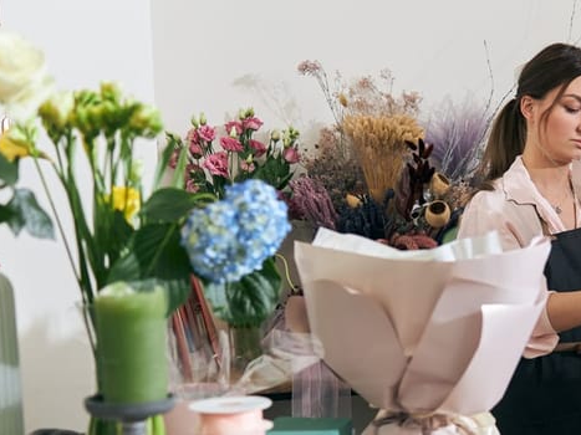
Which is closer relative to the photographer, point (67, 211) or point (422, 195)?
point (67, 211)

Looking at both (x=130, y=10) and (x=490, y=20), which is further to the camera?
(x=490, y=20)

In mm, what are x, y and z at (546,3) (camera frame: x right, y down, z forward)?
(837, -711, 2632)

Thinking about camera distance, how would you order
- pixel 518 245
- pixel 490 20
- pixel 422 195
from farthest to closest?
pixel 490 20
pixel 422 195
pixel 518 245

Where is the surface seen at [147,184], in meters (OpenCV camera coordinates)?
(-0.33, -0.08, 2.09)

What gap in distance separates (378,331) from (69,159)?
38cm

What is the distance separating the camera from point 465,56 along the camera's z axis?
2.64 m

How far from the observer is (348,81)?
264 cm

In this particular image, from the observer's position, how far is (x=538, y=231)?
1713 millimetres

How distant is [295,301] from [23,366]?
553 mm

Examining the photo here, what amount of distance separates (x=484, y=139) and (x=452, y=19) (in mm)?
422

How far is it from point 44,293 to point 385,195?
86cm

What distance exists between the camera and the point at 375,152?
227cm

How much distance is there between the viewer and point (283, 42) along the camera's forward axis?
2.64 m

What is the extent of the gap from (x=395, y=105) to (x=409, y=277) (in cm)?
165

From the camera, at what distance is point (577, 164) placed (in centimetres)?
130

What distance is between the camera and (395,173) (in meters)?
2.25

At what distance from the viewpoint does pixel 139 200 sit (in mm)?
944

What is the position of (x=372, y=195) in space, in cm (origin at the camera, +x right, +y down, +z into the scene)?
(22, -6, 227)

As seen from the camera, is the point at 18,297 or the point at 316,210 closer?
the point at 18,297

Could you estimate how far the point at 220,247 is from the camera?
81 cm

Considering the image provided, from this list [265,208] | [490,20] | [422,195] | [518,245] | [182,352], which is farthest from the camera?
[490,20]

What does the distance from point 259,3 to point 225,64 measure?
0.71 ft
